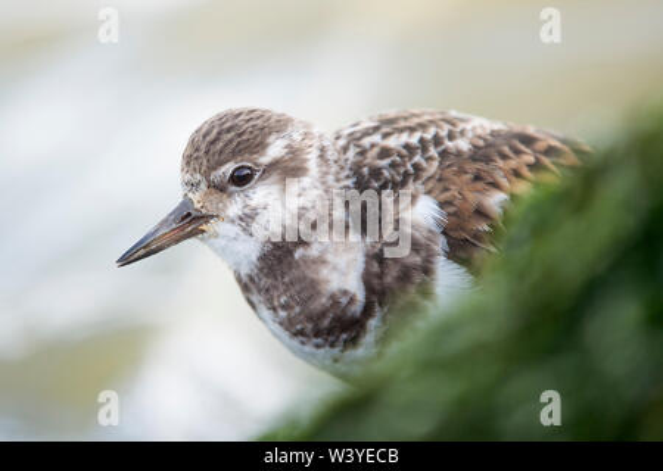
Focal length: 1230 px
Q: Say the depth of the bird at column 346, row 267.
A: 26.0 cm
